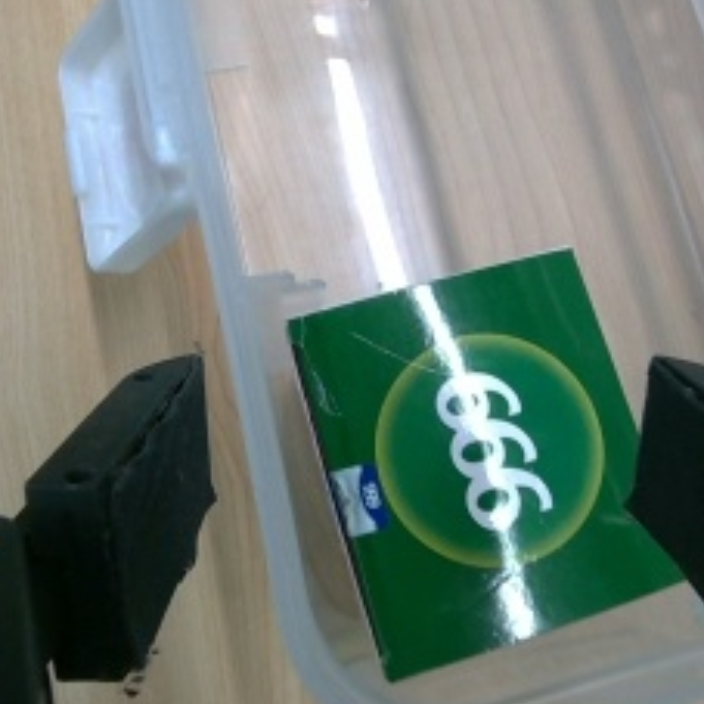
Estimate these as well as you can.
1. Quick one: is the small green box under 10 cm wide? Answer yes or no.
Yes
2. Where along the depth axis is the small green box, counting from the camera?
Roughly 16.1 cm
